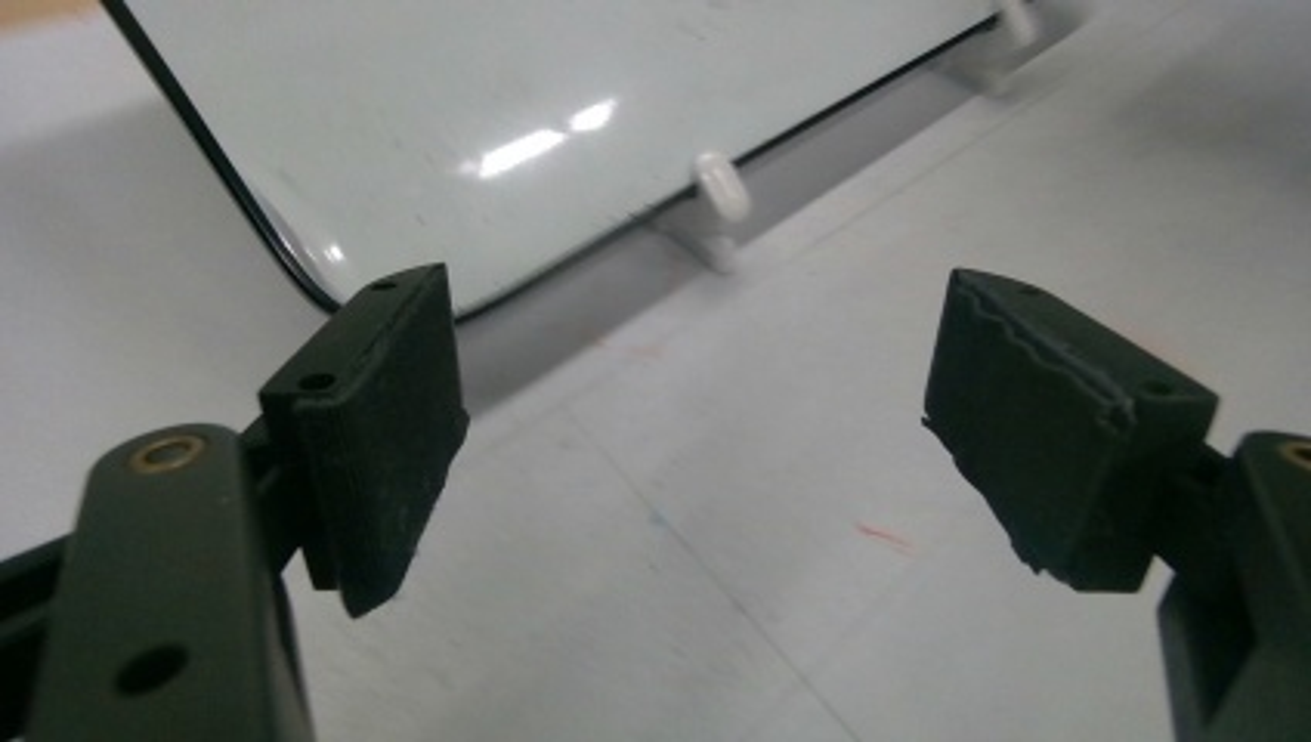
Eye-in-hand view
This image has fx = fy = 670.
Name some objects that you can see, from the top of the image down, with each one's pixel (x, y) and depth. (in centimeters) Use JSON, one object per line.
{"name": "glass panel", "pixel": [493, 140], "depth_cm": 17.1}
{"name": "white plastic clip", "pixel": [721, 199], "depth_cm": 19.8}

